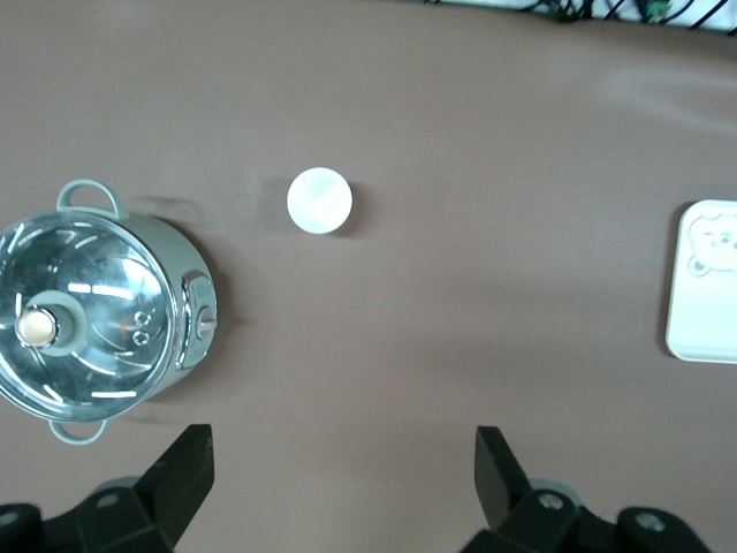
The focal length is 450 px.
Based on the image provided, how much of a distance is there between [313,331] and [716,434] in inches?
23.52

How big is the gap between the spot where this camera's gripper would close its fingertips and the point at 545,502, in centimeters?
8.0

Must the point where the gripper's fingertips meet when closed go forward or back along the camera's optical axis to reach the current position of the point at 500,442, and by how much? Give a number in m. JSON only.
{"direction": "back", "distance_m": 0.030}

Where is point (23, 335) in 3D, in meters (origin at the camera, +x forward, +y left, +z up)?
(0.463, 0.365, -0.057)

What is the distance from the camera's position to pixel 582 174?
23.96 inches

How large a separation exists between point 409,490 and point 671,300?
0.46 metres

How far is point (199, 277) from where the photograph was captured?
1.853ft

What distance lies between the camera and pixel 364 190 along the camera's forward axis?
61.6 cm

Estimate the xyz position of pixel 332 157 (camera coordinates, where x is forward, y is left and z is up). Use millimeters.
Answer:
(613, 55, 171)

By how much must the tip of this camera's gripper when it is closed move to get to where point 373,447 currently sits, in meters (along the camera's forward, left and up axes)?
(0.482, -0.013, -0.179)

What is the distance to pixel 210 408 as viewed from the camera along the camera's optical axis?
2.120 ft

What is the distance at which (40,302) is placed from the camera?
46.7 cm

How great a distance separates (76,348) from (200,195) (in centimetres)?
24.8

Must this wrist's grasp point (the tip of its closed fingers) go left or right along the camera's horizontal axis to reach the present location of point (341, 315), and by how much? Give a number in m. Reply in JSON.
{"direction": "left", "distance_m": 0.033}

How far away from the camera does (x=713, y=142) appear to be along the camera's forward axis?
60.2 cm

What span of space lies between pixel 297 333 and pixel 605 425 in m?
0.46

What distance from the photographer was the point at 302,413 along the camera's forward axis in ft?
2.11

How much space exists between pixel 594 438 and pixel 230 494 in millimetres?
539

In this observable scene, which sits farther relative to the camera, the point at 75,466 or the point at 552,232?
the point at 75,466

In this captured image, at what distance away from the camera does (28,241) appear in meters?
0.51

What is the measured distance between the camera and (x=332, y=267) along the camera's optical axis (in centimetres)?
62.6

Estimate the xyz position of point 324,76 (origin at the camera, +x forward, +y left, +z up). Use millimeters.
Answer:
(604, 65, 278)

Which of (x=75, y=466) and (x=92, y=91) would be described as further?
(x=75, y=466)

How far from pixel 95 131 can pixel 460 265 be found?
540 millimetres
